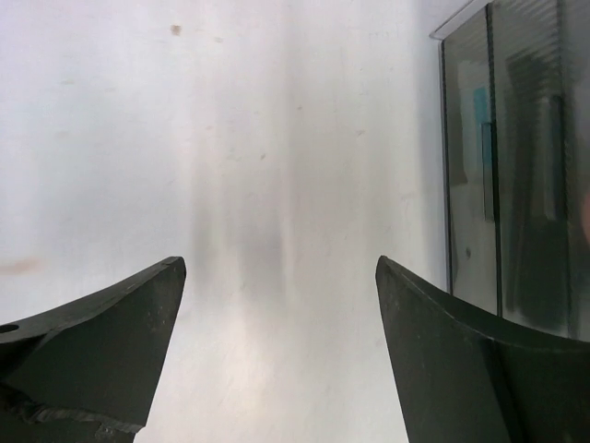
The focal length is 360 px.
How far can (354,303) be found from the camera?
292mm

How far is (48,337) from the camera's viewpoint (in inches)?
2.76

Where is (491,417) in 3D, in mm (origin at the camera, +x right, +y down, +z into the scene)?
(37, 35, 66)

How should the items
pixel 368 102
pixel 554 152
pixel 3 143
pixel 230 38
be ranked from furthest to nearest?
pixel 368 102
pixel 230 38
pixel 3 143
pixel 554 152

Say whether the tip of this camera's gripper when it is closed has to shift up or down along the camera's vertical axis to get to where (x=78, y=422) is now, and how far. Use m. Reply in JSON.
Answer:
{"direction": "down", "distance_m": 0.027}

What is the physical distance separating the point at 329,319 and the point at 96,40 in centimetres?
26.7

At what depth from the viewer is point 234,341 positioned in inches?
10.55

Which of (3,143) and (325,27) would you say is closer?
(3,143)

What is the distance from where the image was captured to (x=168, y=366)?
25.6cm

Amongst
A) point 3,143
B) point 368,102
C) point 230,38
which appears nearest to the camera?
point 3,143

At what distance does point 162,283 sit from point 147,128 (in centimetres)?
17.1

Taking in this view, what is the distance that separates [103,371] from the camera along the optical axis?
89 millimetres

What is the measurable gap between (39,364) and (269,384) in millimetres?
229

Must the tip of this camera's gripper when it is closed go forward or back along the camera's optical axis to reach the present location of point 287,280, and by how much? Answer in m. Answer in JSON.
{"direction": "forward", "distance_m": 0.130}

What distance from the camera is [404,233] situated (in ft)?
0.998

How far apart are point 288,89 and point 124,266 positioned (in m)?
0.180

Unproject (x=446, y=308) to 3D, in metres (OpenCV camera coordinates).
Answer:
(0.039, 0.021, 0.093)

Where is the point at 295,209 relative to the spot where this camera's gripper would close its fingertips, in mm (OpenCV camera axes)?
(6, -31, 133)

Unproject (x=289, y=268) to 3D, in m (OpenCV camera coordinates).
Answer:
(-0.004, 0.032, 0.280)

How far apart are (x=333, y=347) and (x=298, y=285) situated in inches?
2.26

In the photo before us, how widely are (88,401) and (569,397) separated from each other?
0.094 metres

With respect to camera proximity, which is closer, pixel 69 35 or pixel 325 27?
pixel 69 35

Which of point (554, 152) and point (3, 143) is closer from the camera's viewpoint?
point (554, 152)

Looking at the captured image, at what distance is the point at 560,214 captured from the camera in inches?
8.13

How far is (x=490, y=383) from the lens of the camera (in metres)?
0.065

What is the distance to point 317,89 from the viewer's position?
0.291 meters

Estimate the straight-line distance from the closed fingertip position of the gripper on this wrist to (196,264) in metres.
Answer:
0.132
